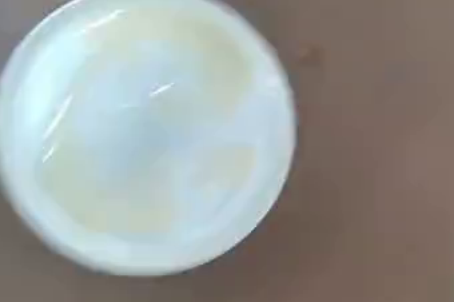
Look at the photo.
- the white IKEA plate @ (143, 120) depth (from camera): 0.335 m
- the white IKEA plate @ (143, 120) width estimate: 0.188 m
